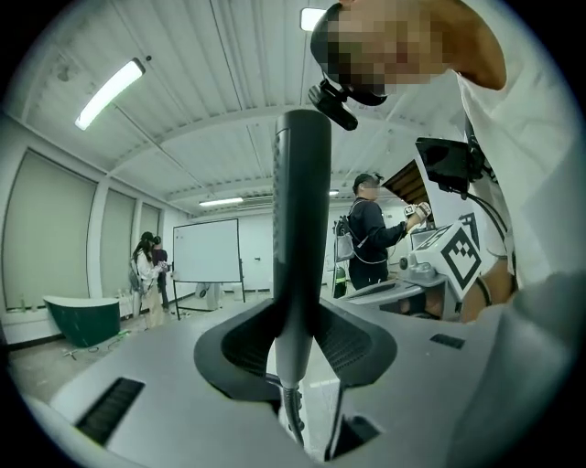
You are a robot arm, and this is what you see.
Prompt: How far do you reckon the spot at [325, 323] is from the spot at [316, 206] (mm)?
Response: ~79 mm

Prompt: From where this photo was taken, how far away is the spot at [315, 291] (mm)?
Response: ~87 mm

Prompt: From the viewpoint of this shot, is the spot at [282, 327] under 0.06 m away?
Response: No

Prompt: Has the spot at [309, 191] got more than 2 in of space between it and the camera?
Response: Yes

